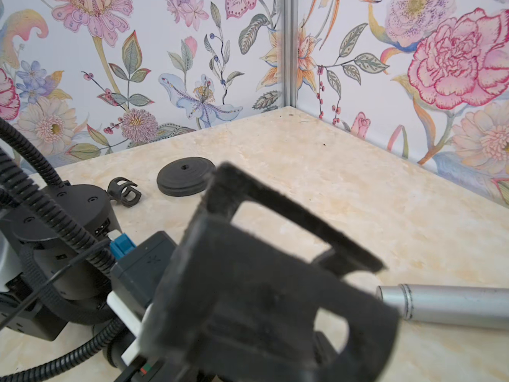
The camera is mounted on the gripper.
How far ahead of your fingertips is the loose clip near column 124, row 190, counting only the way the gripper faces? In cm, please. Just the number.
36

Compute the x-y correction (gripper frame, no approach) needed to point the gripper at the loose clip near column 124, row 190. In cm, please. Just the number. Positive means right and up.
[-24, -10]

